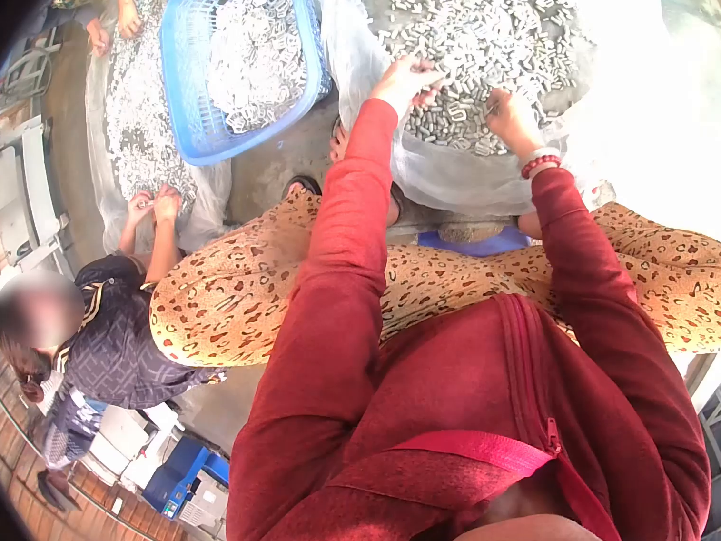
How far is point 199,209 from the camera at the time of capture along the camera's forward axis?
25.80 inches

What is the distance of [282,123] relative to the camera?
0.388 m

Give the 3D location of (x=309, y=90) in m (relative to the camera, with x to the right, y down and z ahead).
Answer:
(-0.078, -0.248, 0.347)

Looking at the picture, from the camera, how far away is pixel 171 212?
63.8 centimetres

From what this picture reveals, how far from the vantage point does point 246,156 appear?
61.1 cm

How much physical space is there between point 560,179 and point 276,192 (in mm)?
569

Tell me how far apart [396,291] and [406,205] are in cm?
24.7

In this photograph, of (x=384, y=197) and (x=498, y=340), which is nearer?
(x=498, y=340)

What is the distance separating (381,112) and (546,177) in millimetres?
211

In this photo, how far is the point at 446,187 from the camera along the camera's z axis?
434mm

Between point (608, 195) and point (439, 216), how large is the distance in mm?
352

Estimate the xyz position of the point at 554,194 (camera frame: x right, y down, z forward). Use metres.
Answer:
(0.218, -0.089, 0.272)

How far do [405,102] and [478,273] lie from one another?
0.812ft

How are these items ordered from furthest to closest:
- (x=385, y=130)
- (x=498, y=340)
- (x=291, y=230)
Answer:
(x=291, y=230) > (x=385, y=130) > (x=498, y=340)

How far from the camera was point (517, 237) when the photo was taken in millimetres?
483

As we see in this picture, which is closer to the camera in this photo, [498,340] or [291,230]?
[498,340]

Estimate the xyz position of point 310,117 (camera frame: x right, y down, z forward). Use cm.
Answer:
(-10.8, -30.0, 51.9)

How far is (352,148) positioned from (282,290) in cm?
17.7

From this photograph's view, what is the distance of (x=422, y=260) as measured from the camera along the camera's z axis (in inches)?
16.11

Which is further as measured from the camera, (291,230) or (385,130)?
(291,230)

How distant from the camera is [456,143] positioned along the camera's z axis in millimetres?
441

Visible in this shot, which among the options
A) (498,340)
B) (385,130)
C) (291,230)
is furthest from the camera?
(291,230)

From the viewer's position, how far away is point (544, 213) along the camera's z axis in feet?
0.957
